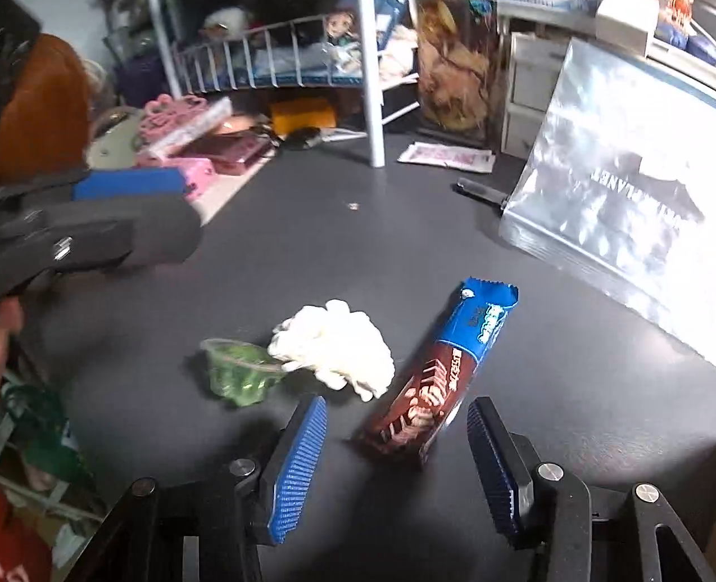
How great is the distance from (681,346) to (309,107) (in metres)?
0.412

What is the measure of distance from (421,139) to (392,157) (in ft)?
0.153

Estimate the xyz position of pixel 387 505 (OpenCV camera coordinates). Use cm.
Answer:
(1.0, 8.7, 12.1)

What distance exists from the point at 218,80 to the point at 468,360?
1.381ft

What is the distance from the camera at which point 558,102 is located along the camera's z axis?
0.183 metres

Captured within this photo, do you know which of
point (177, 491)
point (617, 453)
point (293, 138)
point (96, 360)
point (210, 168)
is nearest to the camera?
point (177, 491)

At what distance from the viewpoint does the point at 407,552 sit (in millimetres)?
107

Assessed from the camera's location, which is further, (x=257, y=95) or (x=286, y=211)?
(x=257, y=95)

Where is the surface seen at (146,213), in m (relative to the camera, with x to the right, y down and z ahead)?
(-0.056, -0.021, 0.077)

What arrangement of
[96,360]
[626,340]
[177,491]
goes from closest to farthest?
[177,491]
[626,340]
[96,360]

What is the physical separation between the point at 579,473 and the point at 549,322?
0.085m

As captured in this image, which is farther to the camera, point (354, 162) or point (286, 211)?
point (354, 162)

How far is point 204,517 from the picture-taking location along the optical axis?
5.6 centimetres

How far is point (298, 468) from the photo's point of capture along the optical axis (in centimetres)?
8.4

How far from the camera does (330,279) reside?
0.211 meters

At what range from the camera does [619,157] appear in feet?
0.552

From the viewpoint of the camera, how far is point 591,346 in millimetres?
155

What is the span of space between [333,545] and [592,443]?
0.124 m

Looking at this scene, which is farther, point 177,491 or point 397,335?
point 397,335

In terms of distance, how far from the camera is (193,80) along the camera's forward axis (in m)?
0.372

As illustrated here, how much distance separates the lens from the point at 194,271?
236 millimetres

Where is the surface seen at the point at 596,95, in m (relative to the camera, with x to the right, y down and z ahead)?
(0.157, -0.139, 0.167)

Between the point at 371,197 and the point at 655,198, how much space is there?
212mm
